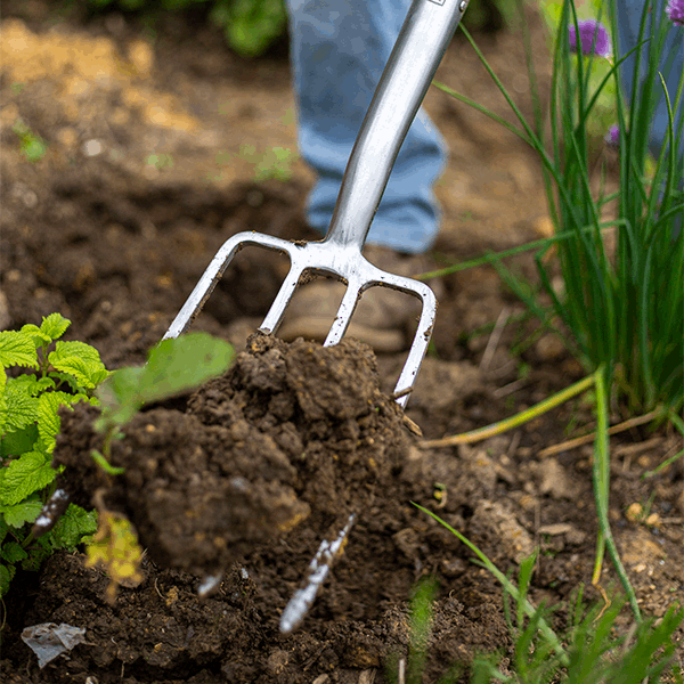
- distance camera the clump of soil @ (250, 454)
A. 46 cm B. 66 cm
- B
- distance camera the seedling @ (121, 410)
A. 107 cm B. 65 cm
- B
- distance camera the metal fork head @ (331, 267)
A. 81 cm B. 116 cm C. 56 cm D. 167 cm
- A
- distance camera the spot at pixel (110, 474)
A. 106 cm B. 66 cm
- B
